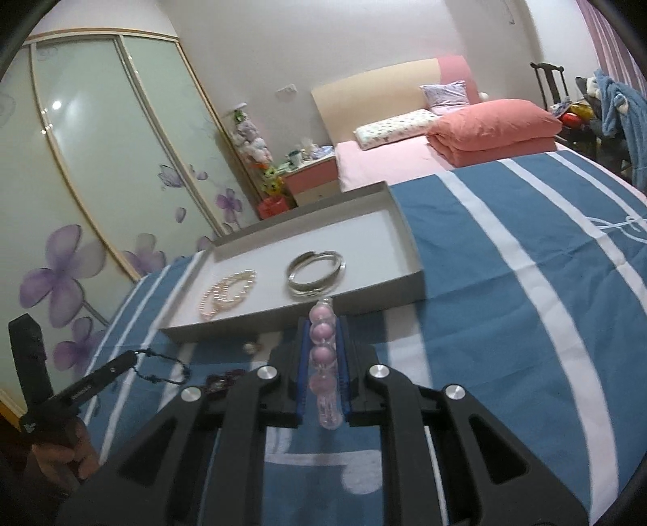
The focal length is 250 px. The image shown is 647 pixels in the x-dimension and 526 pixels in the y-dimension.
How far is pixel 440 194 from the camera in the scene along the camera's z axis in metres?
0.317

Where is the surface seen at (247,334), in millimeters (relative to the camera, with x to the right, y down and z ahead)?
(-80, 74, 248)

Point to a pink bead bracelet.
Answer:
[322, 356]

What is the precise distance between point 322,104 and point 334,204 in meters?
1.896

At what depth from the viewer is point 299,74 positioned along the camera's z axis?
1663mm

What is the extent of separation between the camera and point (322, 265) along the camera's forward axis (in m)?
0.297

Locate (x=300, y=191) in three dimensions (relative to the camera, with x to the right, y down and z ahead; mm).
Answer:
(-184, -601, 2005)

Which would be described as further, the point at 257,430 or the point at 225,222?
the point at 225,222

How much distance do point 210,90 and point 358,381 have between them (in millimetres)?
2544

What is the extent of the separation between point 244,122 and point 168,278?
1.804 metres

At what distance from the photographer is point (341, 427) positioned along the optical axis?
0.145 meters

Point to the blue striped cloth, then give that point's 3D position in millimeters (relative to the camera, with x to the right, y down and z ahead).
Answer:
(506, 324), at (140, 46, 148)

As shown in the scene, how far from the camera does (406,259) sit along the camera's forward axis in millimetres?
244

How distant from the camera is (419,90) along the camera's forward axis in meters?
1.609

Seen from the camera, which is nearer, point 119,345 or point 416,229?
point 416,229

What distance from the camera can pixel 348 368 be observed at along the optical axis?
0.078 m

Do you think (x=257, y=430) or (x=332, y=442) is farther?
(x=332, y=442)

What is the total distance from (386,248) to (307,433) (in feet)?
0.675

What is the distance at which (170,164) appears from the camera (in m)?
1.290
